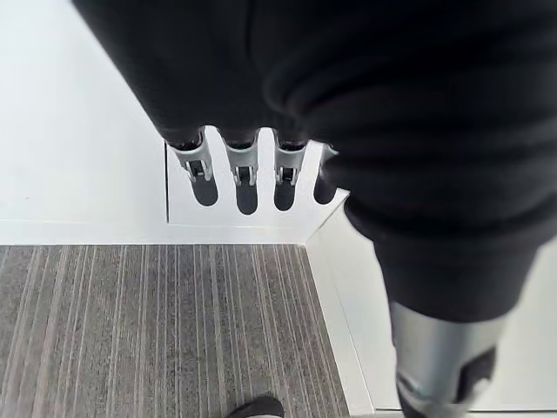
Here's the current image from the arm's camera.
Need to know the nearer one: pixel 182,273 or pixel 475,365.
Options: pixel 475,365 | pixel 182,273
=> pixel 475,365
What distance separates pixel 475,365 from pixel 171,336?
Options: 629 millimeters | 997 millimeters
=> 629 millimeters
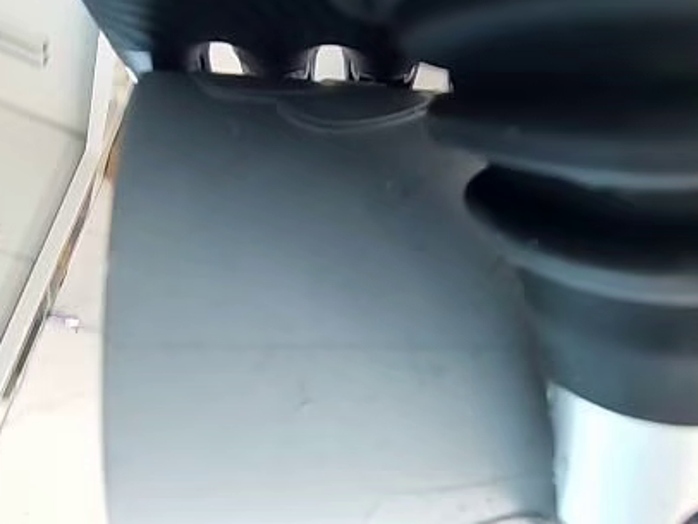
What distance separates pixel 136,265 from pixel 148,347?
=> 12 millimeters
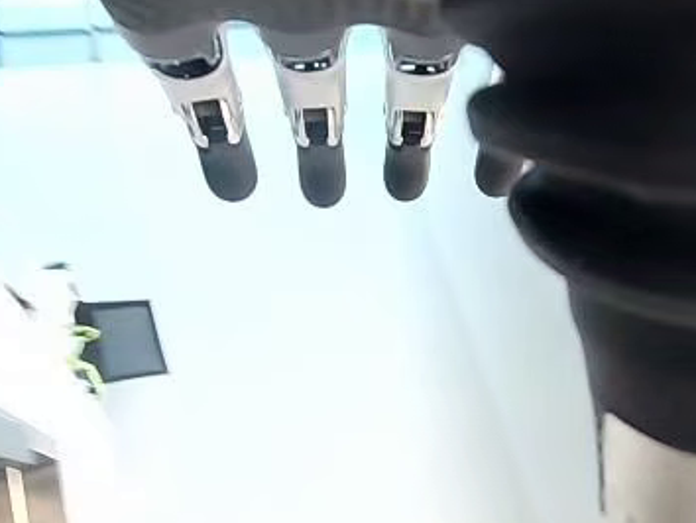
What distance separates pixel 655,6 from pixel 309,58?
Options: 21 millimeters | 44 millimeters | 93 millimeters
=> 93 millimeters
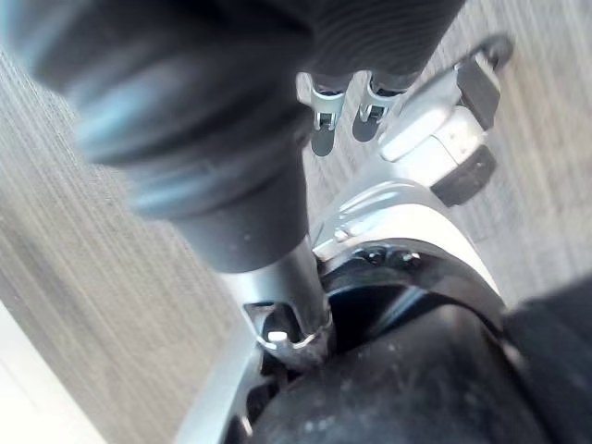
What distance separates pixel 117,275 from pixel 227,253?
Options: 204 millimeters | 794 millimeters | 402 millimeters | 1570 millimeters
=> 794 millimeters
